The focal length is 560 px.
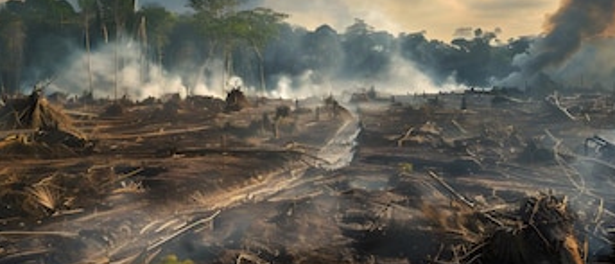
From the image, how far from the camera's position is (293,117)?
2670 cm

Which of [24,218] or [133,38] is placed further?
[133,38]

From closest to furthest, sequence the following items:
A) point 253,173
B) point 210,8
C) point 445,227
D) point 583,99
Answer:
1. point 445,227
2. point 253,173
3. point 583,99
4. point 210,8

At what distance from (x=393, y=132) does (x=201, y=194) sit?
13709mm

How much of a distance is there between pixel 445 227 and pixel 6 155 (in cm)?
1085

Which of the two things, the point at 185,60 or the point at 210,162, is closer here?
the point at 210,162

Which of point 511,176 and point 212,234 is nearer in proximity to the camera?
point 212,234

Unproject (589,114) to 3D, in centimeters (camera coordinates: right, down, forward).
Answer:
(1400, -87, 2670)

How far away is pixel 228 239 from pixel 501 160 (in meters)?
10.7

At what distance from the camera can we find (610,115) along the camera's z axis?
2521 centimetres

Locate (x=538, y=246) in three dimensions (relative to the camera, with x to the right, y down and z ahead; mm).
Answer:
(2766, 1367, 6569)

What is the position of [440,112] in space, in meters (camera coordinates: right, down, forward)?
(7.70, -1.14, 31.75)

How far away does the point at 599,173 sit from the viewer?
42.4 ft

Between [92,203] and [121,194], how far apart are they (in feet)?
2.38

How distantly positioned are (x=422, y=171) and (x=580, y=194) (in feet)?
15.0

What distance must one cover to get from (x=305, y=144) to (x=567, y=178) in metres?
9.27

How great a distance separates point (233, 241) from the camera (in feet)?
25.7

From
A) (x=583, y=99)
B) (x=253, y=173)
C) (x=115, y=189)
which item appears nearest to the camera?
(x=115, y=189)

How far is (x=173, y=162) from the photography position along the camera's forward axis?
45.6 feet

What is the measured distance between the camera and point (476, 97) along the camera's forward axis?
48.0m

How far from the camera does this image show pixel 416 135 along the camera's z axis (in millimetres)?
21426

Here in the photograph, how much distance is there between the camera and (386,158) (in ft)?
55.6

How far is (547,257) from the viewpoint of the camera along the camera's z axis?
6.40m
